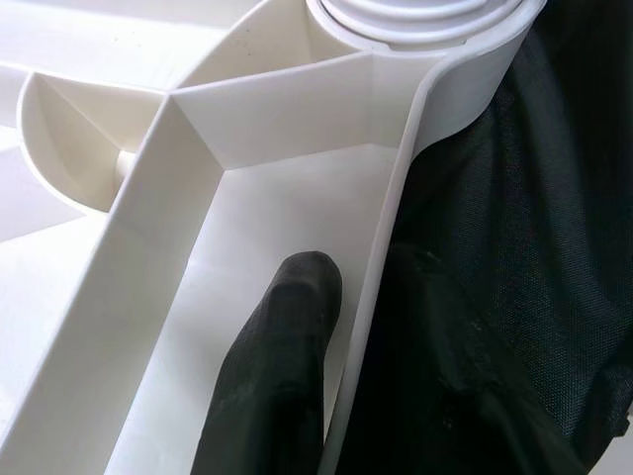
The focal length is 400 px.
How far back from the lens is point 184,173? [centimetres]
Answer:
approximately 11.9 cm
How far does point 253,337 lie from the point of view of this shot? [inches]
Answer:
approximately 2.5 in
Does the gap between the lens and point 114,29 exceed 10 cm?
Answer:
yes
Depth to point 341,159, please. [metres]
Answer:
approximately 0.125 m
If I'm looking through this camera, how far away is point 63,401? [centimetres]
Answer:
approximately 8.7 cm
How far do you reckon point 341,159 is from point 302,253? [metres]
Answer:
approximately 0.038 m
